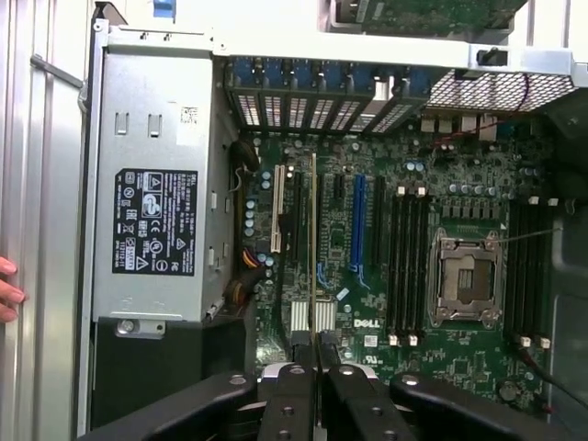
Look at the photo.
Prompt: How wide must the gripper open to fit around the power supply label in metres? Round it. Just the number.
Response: 0.05

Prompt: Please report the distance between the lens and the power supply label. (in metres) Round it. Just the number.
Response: 0.22

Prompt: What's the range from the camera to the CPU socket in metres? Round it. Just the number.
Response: 0.37

